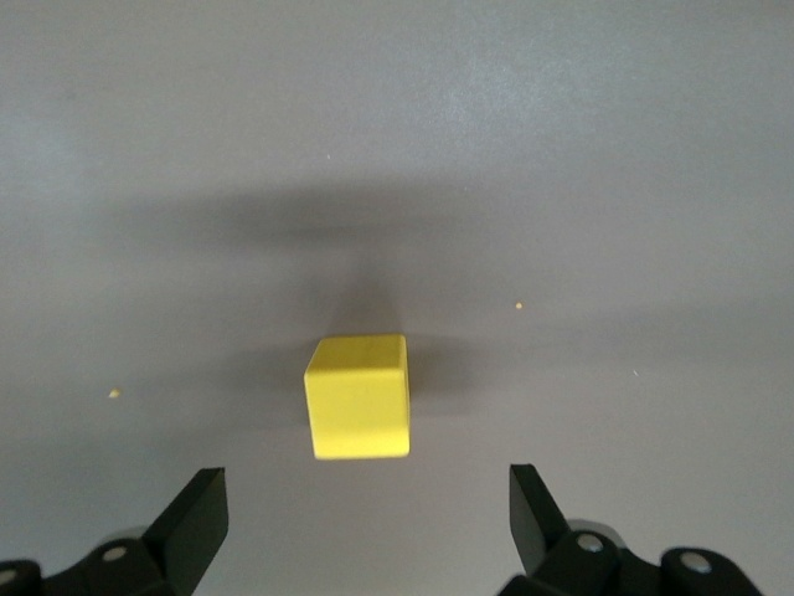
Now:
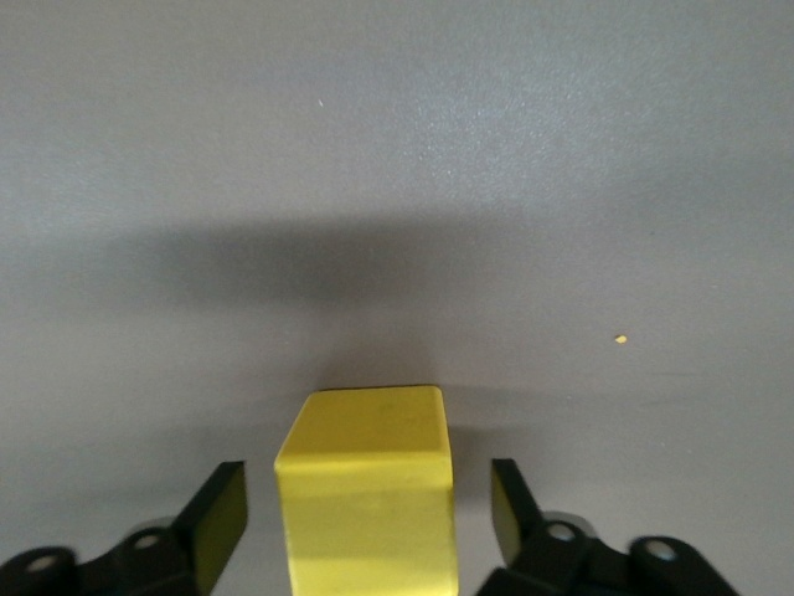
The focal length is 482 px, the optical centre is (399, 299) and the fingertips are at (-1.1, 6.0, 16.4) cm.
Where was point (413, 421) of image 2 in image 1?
[385, 354]
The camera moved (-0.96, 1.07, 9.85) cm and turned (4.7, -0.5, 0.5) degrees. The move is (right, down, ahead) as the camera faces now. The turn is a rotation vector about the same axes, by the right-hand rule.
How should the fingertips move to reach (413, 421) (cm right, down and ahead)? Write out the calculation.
Match in image 1: (385, 354)
Lens distortion: small, but the point shifts too little to triangulate reliably
Depth by eye ≈ 15.1 cm
Right of the camera = (x - centre x) × depth / focal length = (413 - 399) × 15.1 / 482 = 0.4 cm
Down from the camera = (y - centre y) × depth / focal length = (421 - 299) × 15.1 / 482 = 3.8 cm
Offset = (right, down, depth) - fingertips = (0.4, 3.8, 15.1) - (-1.1, 6.0, 16.4) = (1.5, -2.2, -1.3) cm
Between the fingers? no
